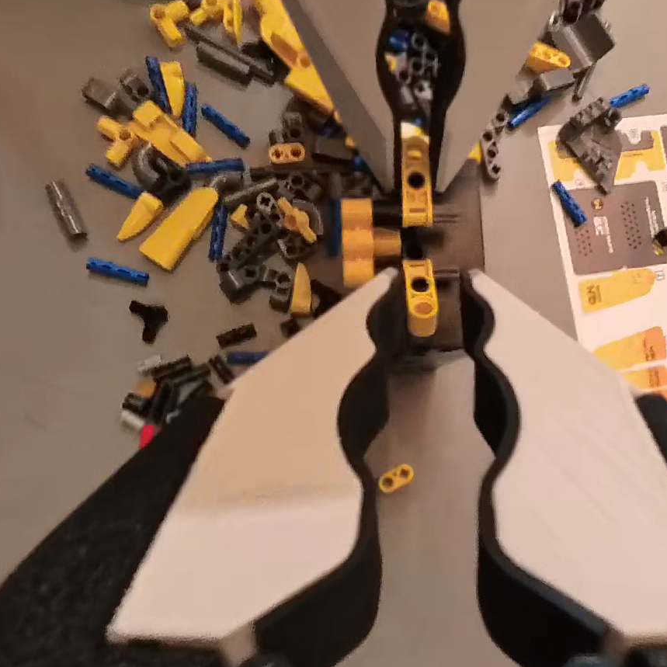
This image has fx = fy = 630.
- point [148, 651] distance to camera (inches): 3
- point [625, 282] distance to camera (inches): 11
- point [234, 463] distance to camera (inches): 3
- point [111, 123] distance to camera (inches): 11
